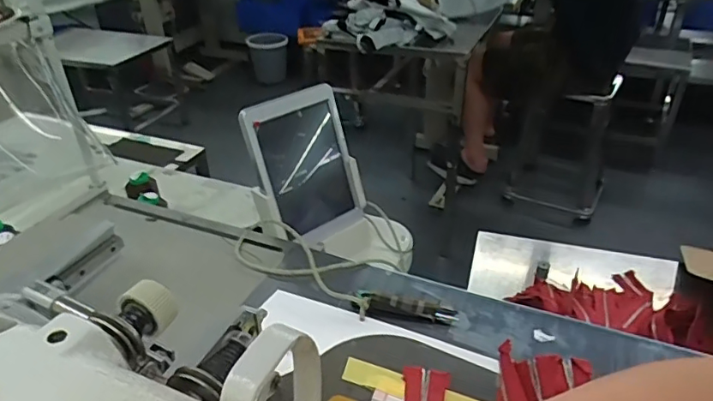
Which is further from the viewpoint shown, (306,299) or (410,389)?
(306,299)

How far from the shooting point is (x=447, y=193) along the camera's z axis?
2.228m

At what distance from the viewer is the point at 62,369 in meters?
0.148

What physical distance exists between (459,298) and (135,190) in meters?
0.557

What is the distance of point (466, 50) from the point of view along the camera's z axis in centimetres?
172.8

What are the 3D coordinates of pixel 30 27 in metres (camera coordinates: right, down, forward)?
(-0.505, -0.267, 0.823)

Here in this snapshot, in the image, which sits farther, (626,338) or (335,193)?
(335,193)

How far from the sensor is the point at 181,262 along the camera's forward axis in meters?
0.631

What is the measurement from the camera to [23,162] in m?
0.880

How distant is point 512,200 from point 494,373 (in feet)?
5.886

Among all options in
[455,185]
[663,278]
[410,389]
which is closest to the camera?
[410,389]

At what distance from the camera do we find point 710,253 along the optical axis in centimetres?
103.7

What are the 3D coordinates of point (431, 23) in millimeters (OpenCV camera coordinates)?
(254, -599, 1800)

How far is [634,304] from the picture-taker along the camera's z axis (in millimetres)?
828

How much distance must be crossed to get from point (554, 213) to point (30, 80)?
1.835 metres

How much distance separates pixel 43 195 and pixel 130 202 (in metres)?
0.337

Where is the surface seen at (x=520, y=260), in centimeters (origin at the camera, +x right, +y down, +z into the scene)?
(31.5, 11.6, 102.2)

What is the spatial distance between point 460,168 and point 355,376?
2073 mm

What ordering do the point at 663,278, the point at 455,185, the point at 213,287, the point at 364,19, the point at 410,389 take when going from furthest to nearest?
the point at 455,185
the point at 364,19
the point at 663,278
the point at 213,287
the point at 410,389

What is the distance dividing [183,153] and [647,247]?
1861 millimetres

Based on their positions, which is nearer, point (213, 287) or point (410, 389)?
point (410, 389)

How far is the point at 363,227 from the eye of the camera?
2.664 ft

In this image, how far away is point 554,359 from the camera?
18.36 inches
